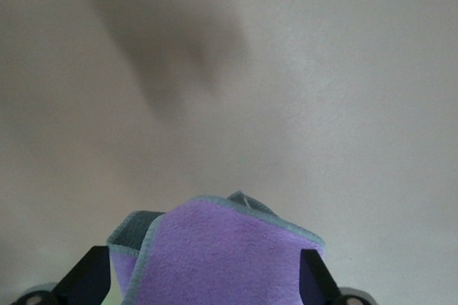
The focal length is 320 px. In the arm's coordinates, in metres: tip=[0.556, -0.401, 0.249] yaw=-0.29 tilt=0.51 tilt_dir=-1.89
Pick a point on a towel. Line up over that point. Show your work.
Towel: pixel (215, 273)
Going straight down, the gripper lands at: (209, 214)
Gap right in the image ≈ 0.003 m
Gap up in the image ≈ -0.022 m
Image right, in the arm's axes = (cos(yaw), sin(yaw)) = (cos(-0.29), sin(-0.29)) = (0.958, -0.286)
Image up, in the arm's axes = (-sin(yaw), cos(yaw)) = (0.286, 0.958)
Move = gap right × image right + gap up × image up = 0.003 × (0.958, -0.286) + (-0.022) × (0.286, 0.958) = (-0.003, -0.022) m
New position = tip + move = (0.556, -0.401) + (-0.003, -0.022) = (0.553, -0.423) m
Distance to move = √((-0.003)² + (-0.022)²) = 0.022 m
Lined up to begin with (within 0.02 m)? 0.022 ≥ 0.02, so no
